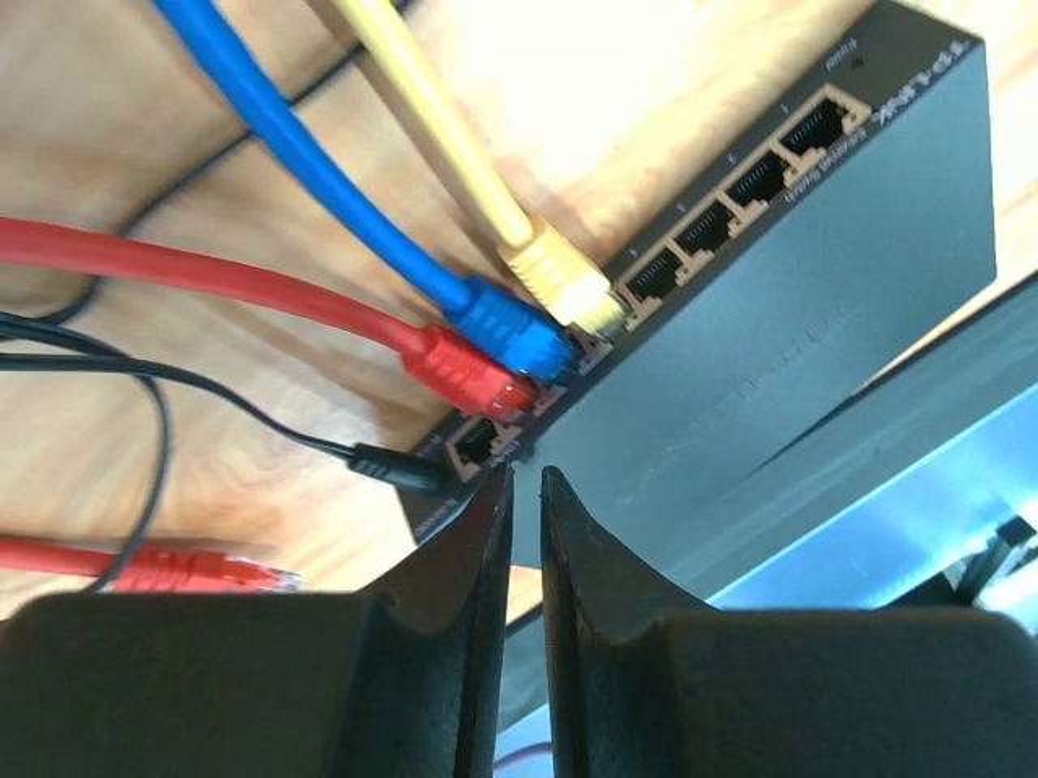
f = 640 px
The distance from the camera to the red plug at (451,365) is 12.9 cm.
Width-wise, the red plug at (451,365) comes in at 1.3 cm.
